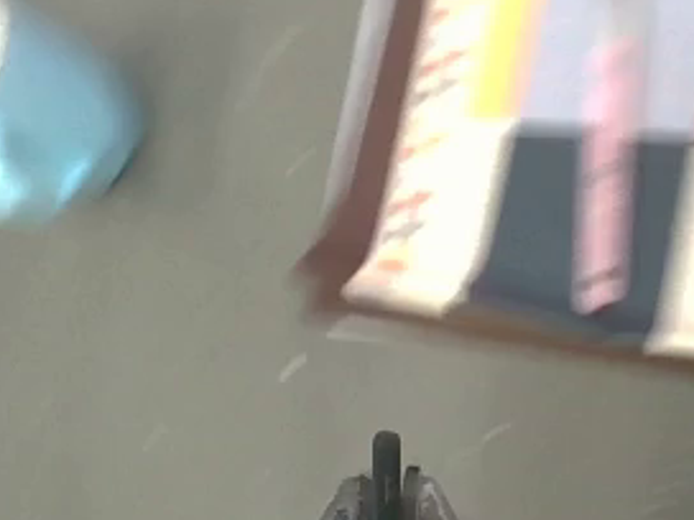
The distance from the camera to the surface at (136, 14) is 61.9 cm.
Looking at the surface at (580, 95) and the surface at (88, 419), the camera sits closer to the surface at (580, 95).
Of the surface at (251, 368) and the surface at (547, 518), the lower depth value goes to the surface at (547, 518).
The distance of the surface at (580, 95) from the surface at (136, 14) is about 29.3 cm.
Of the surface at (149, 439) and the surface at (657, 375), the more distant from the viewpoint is the surface at (149, 439).
